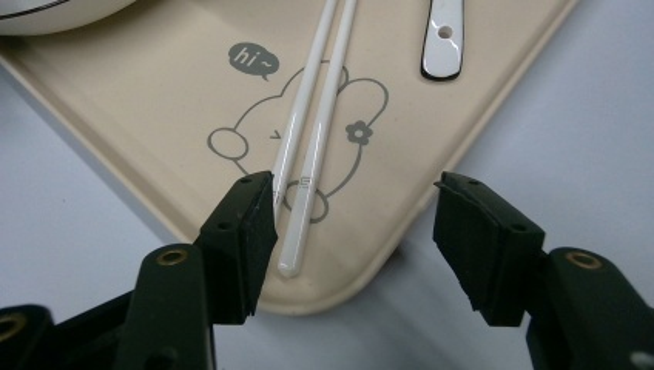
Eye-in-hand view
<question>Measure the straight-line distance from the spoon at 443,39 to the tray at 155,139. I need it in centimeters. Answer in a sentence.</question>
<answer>The distance from the spoon at 443,39 to the tray at 155,139 is 14.1 cm.</answer>
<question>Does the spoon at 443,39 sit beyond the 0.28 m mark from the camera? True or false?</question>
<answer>False.</answer>
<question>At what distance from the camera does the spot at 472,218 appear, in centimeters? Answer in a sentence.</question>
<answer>The spot at 472,218 appears at a camera distance of 7.6 cm.</answer>
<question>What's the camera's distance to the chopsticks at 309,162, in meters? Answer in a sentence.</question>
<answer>The chopsticks at 309,162 appears at a camera distance of 0.139 m.</answer>
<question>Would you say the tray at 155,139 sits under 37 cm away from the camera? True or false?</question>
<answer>True.</answer>
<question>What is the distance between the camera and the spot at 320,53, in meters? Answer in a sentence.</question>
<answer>From the lens, the spot at 320,53 is about 0.163 m away.</answer>
